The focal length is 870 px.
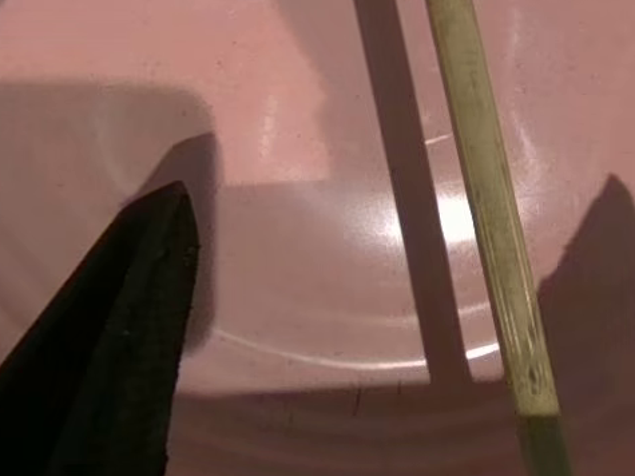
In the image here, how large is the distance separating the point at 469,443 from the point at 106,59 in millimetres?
98

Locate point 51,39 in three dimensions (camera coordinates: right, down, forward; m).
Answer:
(-0.047, -0.036, 0.165)

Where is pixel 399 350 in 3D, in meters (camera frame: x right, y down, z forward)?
(0.016, 0.022, 0.168)

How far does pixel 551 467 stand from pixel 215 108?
8.9 centimetres

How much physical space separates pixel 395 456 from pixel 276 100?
7.1 cm

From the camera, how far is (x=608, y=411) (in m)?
0.16

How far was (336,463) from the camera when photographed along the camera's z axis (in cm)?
15.8

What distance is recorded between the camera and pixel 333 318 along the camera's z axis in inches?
6.62

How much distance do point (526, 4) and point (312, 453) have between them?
3.79 inches

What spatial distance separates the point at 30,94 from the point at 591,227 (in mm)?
109

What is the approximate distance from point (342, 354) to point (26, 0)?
0.284ft

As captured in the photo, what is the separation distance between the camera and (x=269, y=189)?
16.8 centimetres

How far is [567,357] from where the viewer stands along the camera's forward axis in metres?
0.16

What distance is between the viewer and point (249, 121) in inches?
6.63

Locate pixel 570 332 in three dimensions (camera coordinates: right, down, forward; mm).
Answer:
(50, 19, 166)

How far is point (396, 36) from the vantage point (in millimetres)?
169

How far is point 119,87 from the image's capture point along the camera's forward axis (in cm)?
16.6

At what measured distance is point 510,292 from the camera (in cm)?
14.0
